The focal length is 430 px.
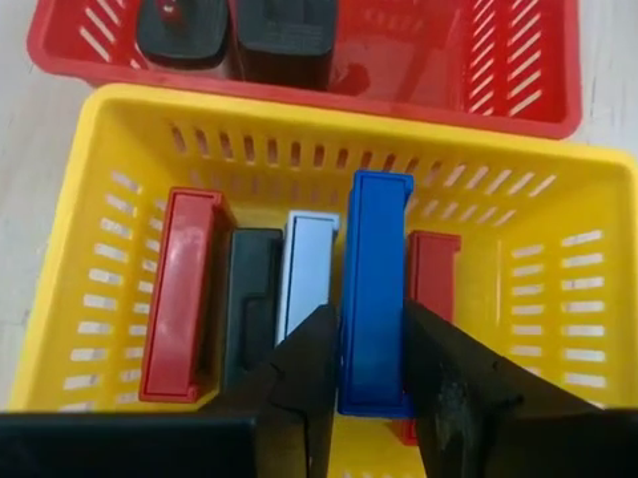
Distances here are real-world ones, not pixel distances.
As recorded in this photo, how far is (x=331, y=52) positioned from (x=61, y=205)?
0.302 feet

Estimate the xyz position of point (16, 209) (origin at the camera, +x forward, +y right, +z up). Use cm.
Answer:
(16.4, -11.4, 1.1)

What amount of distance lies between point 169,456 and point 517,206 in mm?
134

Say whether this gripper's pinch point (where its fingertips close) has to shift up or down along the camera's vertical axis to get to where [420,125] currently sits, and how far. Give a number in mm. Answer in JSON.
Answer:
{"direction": "up", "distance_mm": 50}

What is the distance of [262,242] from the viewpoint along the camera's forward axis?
12.9 cm

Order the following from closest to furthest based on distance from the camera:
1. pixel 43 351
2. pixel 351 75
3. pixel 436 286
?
pixel 43 351, pixel 436 286, pixel 351 75

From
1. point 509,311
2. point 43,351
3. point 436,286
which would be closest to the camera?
point 43,351

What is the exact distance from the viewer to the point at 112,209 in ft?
0.394

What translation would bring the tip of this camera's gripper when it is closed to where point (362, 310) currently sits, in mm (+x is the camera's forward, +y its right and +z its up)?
(-9, -3, 4)

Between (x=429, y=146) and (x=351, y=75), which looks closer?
(x=429, y=146)

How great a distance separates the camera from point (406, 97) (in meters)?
0.178

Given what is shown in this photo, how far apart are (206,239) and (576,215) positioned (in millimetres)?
111

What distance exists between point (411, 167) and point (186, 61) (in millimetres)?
80

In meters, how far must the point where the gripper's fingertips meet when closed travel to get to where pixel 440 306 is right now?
0.027

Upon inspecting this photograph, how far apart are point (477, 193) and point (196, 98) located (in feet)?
0.292

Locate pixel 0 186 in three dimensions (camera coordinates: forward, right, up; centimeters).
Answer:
(16.6, -12.1, 2.0)

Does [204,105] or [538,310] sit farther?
[538,310]

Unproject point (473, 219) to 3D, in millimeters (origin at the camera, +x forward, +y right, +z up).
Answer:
(153, 56, 7)

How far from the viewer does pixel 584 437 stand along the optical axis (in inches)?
1.52

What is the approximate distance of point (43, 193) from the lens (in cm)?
16.6

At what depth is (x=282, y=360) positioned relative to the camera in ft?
0.241

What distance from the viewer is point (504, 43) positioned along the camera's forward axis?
0.155 m

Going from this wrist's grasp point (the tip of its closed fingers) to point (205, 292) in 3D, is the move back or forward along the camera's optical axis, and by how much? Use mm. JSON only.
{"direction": "forward", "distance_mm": 18}

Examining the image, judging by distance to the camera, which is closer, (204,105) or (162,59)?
(204,105)

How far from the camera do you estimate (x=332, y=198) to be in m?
0.150

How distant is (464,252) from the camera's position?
0.533 ft
